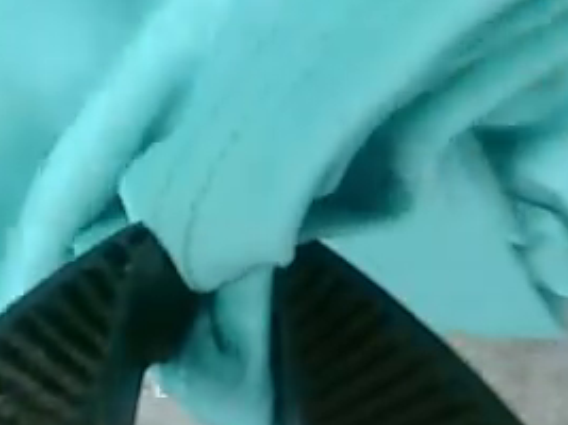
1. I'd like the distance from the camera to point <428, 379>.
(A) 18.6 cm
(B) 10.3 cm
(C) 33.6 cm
(B) 10.3 cm
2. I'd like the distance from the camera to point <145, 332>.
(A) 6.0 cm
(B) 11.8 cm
(B) 11.8 cm
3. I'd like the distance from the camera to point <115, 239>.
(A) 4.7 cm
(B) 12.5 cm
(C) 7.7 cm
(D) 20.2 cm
(B) 12.5 cm
